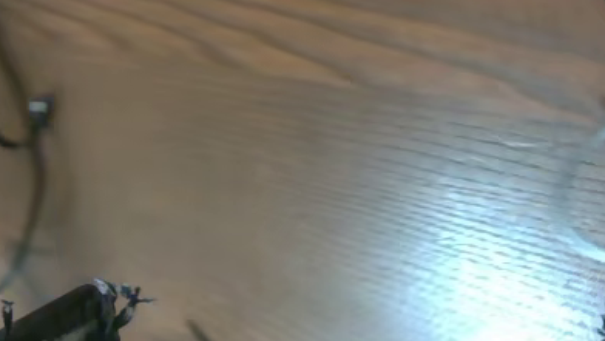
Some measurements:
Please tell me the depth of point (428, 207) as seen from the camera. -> Approx. 0.227 metres.
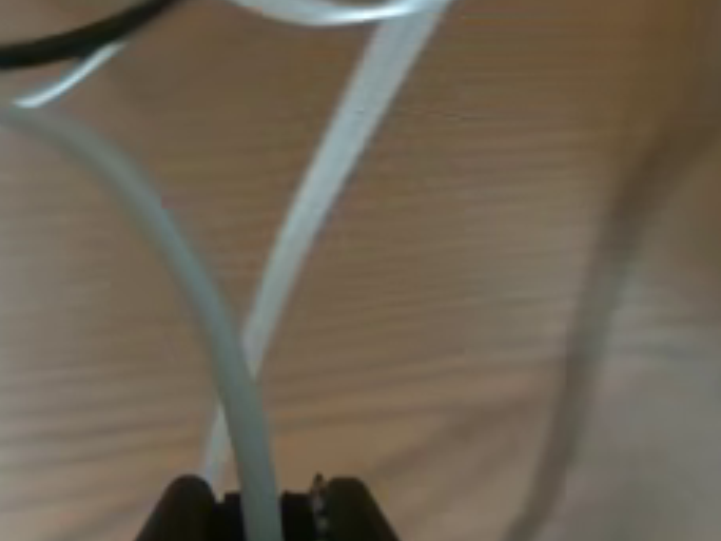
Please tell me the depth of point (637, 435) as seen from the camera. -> Approx. 0.414 metres.
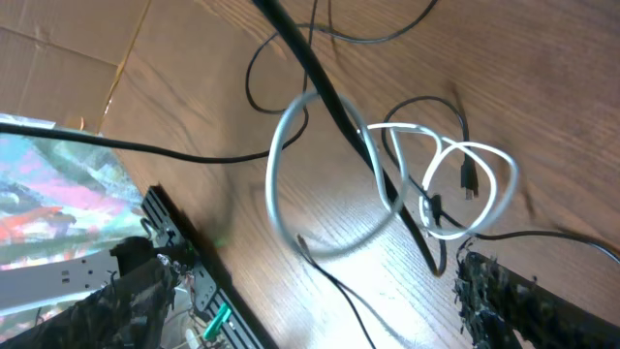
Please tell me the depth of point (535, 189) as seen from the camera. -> Approx. 0.331 metres.
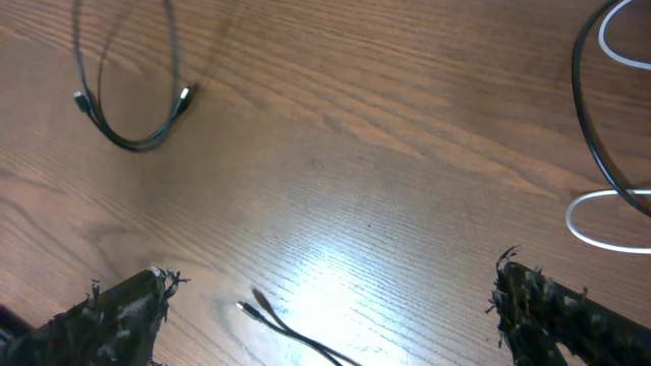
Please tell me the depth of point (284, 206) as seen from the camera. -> Approx. 0.336 metres.
